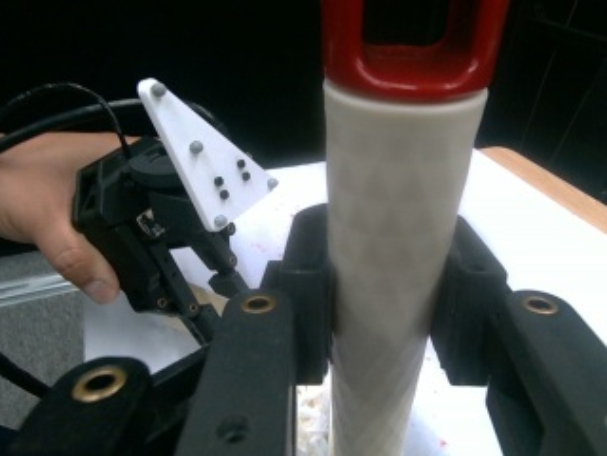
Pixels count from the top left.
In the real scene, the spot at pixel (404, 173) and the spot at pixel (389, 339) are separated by 3.9 cm, point to point.
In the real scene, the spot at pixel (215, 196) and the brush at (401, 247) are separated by 14.1 cm, point to point.
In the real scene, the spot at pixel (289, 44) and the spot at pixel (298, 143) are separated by 28.2 cm, point to point.
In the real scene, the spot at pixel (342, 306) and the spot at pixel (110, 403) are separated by 4.6 cm, point to point.
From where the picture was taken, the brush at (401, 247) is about 7.3 cm away.
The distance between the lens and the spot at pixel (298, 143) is 125.3 cm.
